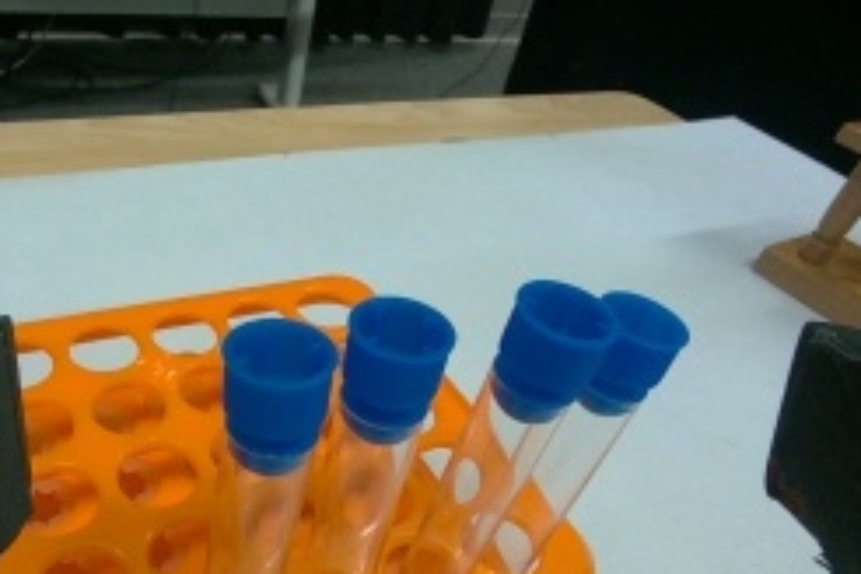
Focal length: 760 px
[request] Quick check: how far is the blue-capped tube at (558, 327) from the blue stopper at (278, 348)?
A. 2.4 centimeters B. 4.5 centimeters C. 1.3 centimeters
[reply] B.
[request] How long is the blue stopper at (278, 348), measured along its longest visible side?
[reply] 2.3 centimeters
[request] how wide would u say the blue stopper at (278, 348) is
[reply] 1.4 centimeters
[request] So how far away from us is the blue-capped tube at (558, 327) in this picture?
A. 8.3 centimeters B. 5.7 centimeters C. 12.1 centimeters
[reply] C.
